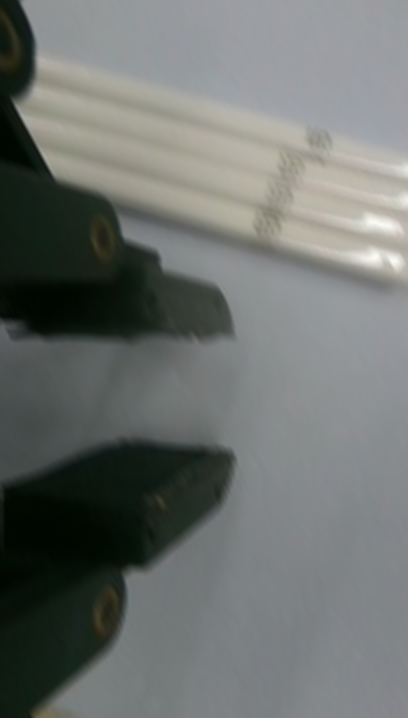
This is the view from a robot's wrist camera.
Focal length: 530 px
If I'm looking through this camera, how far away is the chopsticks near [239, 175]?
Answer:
11.1 cm
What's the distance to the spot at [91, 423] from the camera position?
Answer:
10.9 cm
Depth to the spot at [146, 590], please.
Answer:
10.7 cm
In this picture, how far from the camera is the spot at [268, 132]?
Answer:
11.2 cm
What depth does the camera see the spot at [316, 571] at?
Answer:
11.1 cm
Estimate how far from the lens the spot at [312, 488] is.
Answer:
11.3 cm
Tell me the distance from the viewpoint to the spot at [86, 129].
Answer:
10.9 cm
